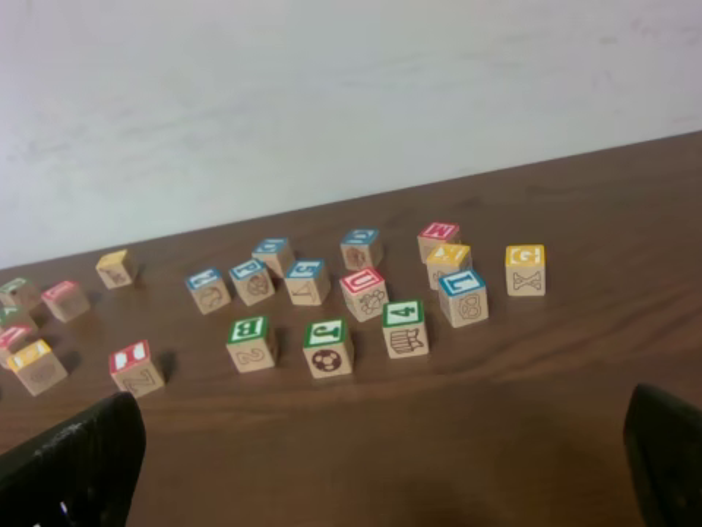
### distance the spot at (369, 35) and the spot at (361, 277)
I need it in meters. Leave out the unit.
0.300

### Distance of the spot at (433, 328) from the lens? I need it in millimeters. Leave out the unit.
372

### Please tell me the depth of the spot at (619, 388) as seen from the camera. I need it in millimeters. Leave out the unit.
284

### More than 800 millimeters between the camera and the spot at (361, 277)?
no

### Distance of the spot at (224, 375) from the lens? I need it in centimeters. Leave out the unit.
38.2

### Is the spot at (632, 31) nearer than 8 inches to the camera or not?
no

